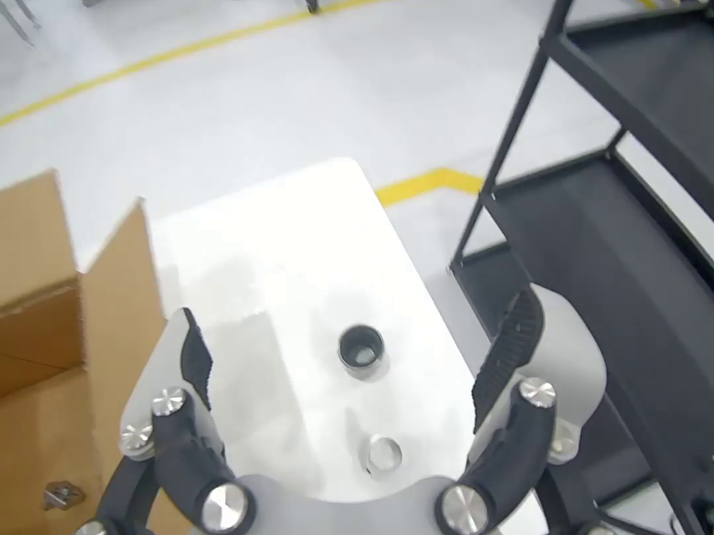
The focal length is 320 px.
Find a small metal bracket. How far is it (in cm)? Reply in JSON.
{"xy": [63, 494], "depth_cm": 32.9}
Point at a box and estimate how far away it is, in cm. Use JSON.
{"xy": [48, 347], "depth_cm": 34.0}
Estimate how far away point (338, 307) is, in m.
0.428
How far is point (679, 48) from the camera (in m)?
0.400
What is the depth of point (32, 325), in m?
0.299
